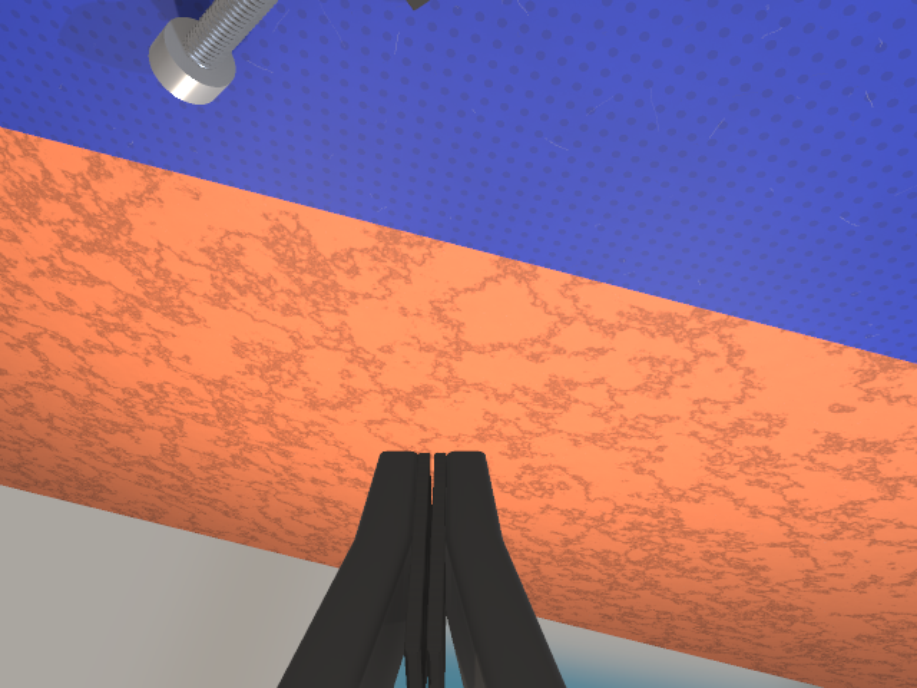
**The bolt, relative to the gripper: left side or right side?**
Left

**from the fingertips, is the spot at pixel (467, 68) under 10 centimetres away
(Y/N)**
N

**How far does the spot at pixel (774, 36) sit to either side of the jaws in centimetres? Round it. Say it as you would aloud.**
Right by fifteen centimetres

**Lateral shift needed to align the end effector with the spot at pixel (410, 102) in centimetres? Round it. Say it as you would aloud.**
Left by two centimetres

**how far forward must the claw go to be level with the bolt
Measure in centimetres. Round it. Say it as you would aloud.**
Twenty-six centimetres

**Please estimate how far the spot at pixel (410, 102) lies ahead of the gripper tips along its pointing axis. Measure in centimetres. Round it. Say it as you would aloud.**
Twenty-eight centimetres

